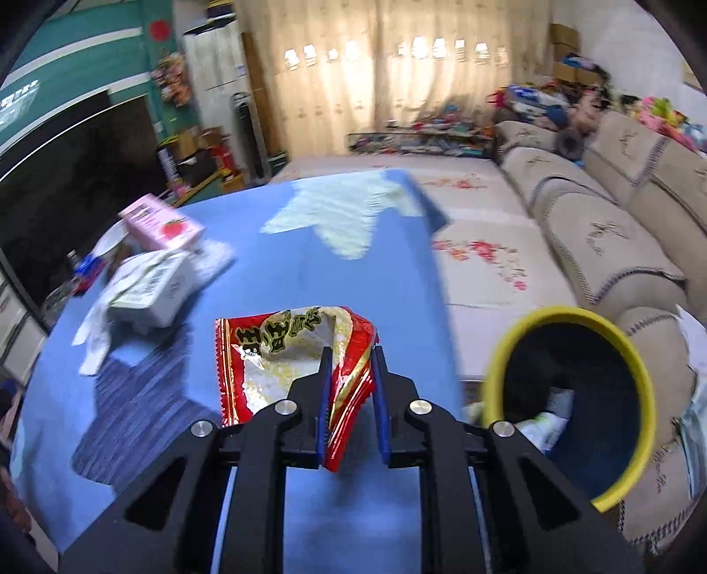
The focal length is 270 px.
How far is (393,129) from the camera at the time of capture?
2.226 m

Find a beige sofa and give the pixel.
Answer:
[597,230]

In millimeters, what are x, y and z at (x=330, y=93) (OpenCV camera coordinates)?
(-210, -1918, 2163)

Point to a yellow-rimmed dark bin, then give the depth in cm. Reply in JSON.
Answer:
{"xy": [570, 406], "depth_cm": 27.1}

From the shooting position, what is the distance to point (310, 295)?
0.804ft

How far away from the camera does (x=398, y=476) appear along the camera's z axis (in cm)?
13.1

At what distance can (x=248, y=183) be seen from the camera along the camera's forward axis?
7.525 feet

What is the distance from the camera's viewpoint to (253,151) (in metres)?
2.120

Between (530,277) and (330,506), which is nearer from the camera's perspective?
(330,506)

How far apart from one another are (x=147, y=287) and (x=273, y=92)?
287.9 cm

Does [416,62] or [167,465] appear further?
[416,62]

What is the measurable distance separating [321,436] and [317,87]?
9.516 ft

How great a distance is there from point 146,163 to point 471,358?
228.0 centimetres

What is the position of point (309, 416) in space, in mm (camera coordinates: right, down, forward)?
(-13, 38, 74)

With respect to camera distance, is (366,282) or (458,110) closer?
(366,282)

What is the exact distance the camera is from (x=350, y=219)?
318 mm

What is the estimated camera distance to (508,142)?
1471mm

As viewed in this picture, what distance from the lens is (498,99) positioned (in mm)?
1699

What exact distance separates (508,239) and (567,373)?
1005mm
